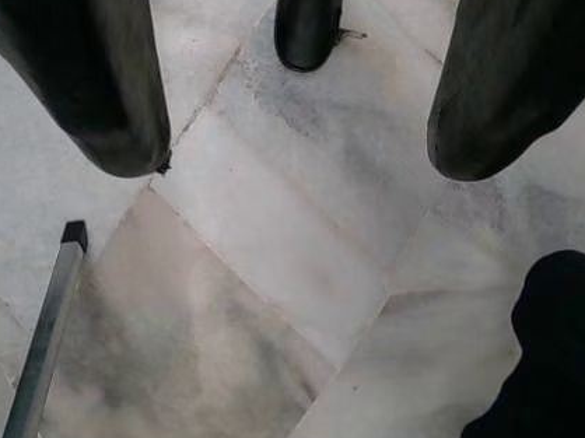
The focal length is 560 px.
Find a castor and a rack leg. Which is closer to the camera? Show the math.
Castor: pixel (304, 18), depth ≈ 57.3 cm
Rack leg: pixel (25, 416), depth ≈ 43.9 cm
Comparison: 43.9 < 57.3
Answer: rack leg
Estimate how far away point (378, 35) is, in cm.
62.5
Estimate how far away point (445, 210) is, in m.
0.642
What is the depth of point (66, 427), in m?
0.651
